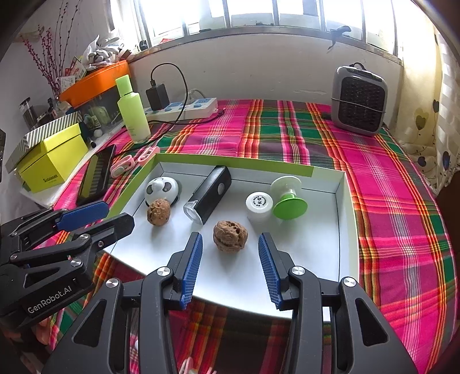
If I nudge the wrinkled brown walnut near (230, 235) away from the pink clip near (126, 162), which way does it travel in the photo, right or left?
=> Right.
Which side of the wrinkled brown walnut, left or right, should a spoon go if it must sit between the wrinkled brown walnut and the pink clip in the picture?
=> Left.
